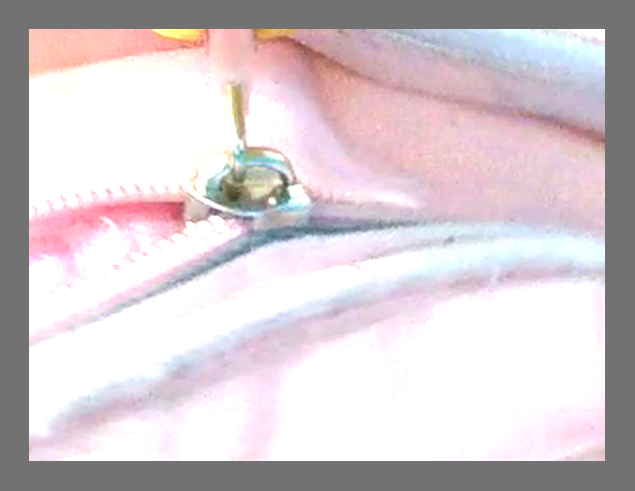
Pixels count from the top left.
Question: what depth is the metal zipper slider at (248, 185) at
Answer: The metal zipper slider at (248, 185) sits 10.8 centimetres from the camera.

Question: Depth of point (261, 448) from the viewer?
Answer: In camera coordinates, point (261, 448) has a depth of 10.8 centimetres.

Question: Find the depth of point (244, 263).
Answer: The camera is separated from point (244, 263) by 10.8 centimetres.

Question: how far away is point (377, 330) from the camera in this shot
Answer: Measured from the camera, point (377, 330) is 11.4 centimetres away.

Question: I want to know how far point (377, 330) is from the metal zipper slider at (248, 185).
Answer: Measured point to point, point (377, 330) and the metal zipper slider at (248, 185) are 2.9 centimetres apart.

